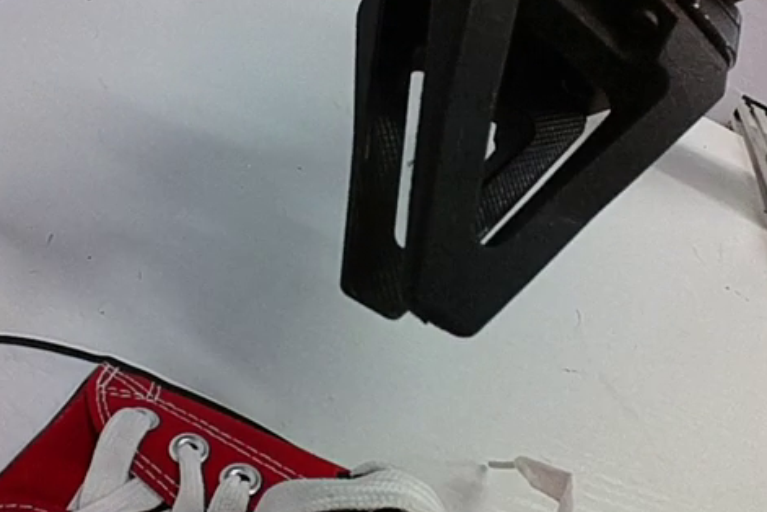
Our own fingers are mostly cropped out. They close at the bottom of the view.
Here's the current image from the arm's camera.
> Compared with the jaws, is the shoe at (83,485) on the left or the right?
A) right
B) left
B) left
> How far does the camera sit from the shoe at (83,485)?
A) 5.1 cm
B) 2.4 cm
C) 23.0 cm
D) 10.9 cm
D) 10.9 cm
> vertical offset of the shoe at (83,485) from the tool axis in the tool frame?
down: 1.7 cm
